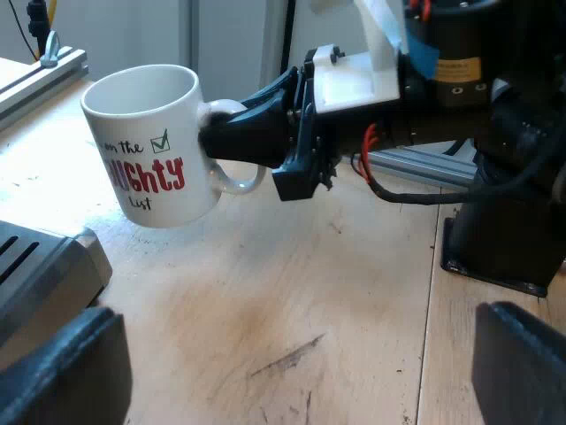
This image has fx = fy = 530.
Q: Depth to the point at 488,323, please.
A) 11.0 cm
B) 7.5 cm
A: A) 11.0 cm
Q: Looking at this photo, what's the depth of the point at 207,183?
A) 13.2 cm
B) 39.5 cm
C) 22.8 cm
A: B) 39.5 cm
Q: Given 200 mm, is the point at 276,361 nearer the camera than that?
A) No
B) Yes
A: A) No
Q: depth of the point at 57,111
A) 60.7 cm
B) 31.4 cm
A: A) 60.7 cm
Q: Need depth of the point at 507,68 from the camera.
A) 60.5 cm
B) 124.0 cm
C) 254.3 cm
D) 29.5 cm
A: D) 29.5 cm
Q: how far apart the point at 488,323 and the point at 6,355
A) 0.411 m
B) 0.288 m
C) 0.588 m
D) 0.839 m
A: B) 0.288 m
